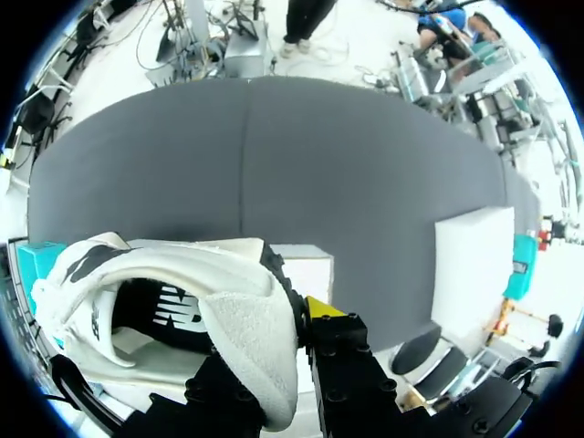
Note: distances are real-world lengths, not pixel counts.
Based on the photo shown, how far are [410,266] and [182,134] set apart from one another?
593 mm

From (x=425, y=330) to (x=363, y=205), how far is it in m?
0.467

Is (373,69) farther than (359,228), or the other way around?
(373,69)

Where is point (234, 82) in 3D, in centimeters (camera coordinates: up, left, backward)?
(31.0, 12.8, -32.2)

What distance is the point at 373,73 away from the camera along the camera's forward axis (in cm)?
115.5

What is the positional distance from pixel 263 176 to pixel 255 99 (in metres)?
0.173

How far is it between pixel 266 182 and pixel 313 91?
234mm

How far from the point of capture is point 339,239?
1.214ft

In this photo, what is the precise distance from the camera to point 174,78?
777mm

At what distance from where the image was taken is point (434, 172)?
0.405 m

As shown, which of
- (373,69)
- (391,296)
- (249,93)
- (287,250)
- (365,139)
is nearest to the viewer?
(287,250)

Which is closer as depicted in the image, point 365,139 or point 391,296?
point 365,139

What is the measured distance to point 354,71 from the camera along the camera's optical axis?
1.135 metres

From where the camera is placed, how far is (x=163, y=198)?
1.032 feet

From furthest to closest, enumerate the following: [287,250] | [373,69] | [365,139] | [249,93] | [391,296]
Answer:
[373,69], [391,296], [365,139], [249,93], [287,250]

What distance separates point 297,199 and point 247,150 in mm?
134

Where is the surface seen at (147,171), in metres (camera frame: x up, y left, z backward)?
(0.111, 0.304, -0.305)

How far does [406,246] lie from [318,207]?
0.777 feet

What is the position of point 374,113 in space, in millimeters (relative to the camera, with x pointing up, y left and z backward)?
(262, -191, -372)

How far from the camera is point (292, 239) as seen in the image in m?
0.356

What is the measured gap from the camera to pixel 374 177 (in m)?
0.376

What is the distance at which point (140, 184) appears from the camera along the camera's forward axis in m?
0.304
